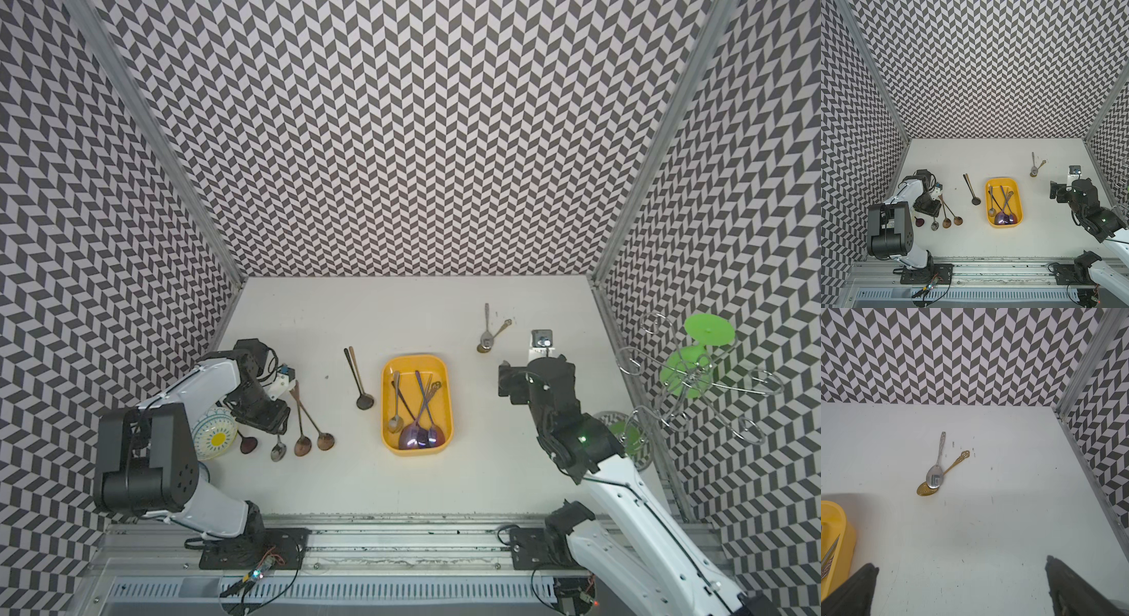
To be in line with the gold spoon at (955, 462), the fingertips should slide 1.2 cm to the right.
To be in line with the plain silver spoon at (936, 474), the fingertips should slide 3.3 cm to the left.
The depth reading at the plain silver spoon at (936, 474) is 38.7 cm.
